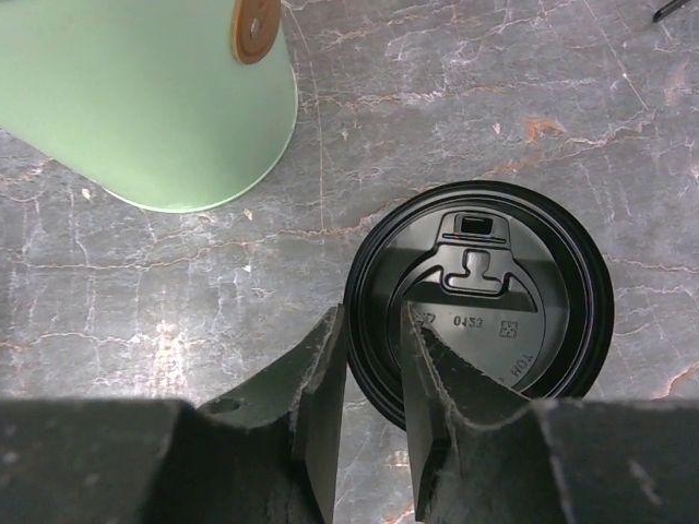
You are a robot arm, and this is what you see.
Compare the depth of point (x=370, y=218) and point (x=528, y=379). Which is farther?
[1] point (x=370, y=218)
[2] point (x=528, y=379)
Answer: 1
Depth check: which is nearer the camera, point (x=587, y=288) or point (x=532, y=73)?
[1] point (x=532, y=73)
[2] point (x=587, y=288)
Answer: 2
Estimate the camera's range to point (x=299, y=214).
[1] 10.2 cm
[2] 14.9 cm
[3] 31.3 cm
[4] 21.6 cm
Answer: 4
